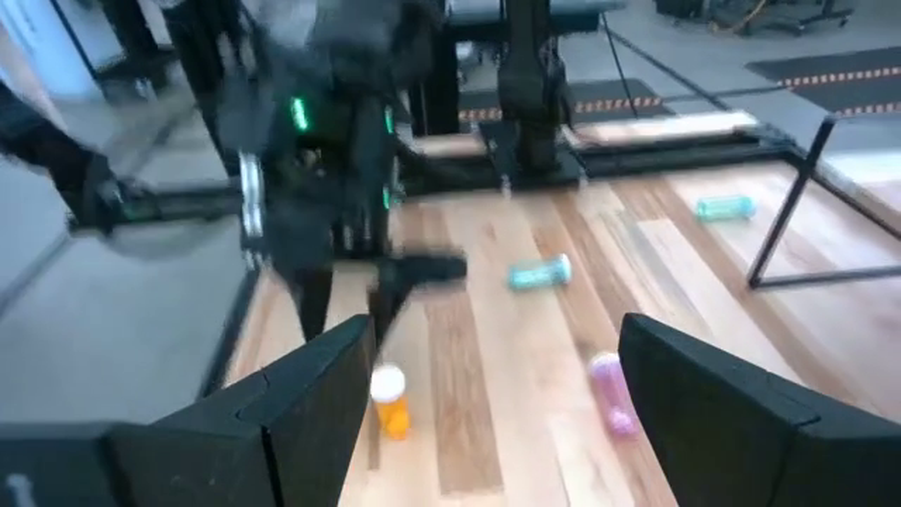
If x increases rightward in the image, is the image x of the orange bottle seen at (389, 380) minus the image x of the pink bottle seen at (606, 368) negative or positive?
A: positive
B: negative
B

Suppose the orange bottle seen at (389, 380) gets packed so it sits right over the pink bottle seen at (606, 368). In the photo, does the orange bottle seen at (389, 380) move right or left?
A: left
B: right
B

